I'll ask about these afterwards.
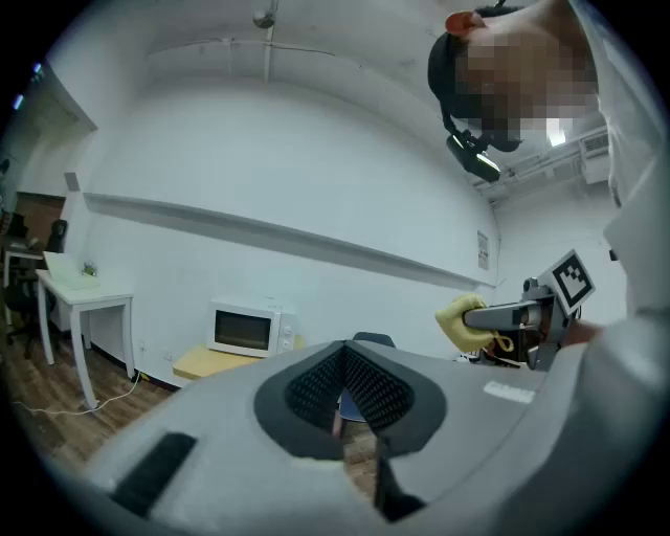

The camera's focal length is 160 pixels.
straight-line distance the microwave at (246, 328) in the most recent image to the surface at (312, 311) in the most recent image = 60 centimeters.
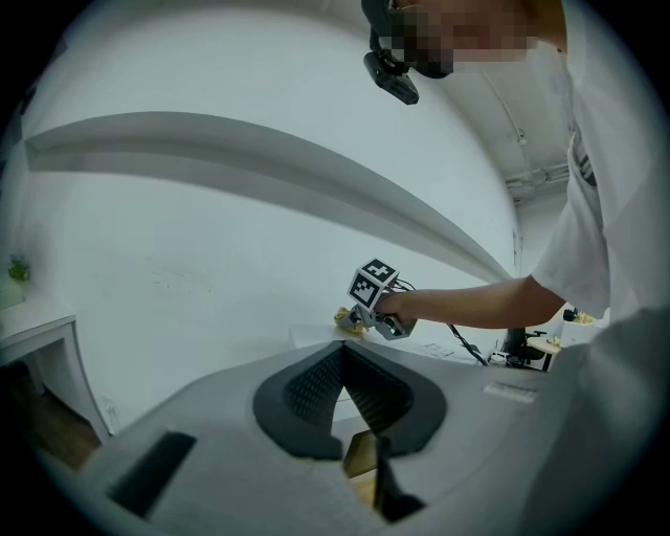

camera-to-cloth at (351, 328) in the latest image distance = 38 centimeters.
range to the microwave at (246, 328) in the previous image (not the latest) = 68 centimeters.
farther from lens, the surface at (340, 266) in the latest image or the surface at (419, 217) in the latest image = The surface at (419, 217) in the latest image.
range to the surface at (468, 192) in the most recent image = 77 centimeters.
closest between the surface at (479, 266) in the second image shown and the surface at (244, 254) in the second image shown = The surface at (244, 254) in the second image shown.
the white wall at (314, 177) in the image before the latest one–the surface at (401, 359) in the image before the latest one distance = 133 centimeters.
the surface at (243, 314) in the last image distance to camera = 45 centimeters.
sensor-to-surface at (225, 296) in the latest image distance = 43 centimeters.
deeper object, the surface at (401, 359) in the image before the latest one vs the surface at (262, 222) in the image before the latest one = The surface at (262, 222) in the image before the latest one.
